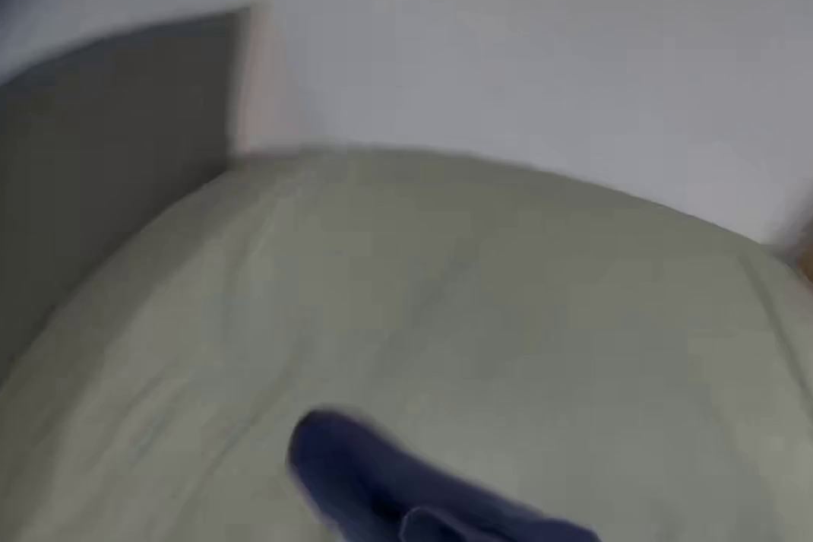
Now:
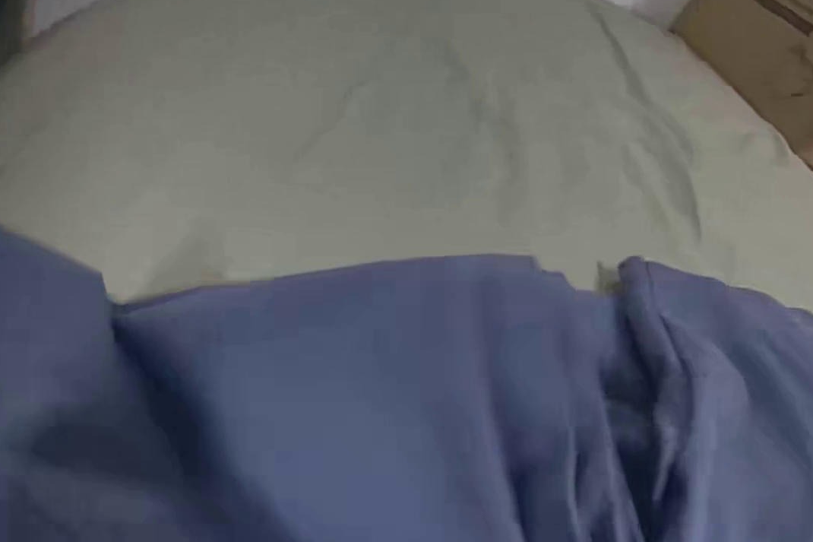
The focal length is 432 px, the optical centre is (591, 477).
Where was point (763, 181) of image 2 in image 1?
out of view
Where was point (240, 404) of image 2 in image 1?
out of view
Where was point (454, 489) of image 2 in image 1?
out of view
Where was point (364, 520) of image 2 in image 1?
out of view
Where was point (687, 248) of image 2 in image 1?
out of view
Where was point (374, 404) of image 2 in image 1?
out of view
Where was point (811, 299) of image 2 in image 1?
out of view
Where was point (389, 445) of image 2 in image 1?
out of view
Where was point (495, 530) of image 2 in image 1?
out of view
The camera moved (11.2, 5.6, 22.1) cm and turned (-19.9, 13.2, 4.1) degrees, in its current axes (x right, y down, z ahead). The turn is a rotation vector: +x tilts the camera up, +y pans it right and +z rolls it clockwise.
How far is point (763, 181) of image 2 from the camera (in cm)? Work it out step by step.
In image 1: out of view, so can't triangulate
Estimated depth ≈ 34.7 cm
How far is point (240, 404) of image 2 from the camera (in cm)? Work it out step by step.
In image 1: out of view, so can't triangulate
Estimated depth ≈ 7.9 cm
